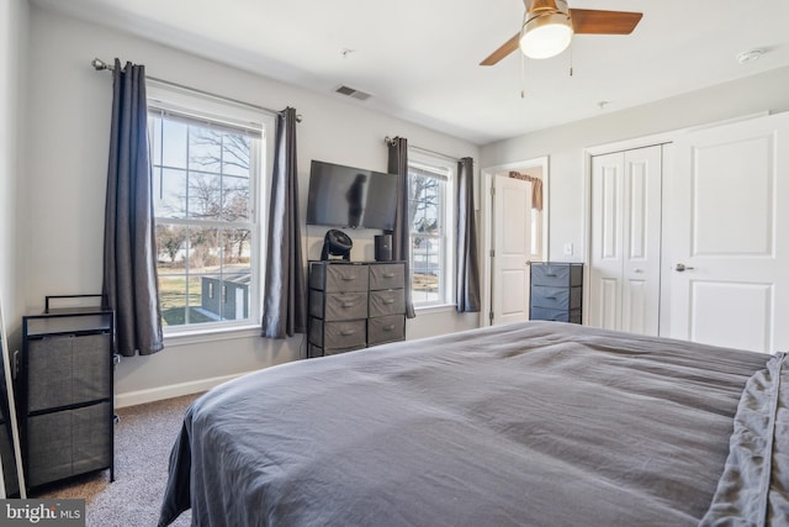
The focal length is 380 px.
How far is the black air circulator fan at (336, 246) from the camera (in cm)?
343.4
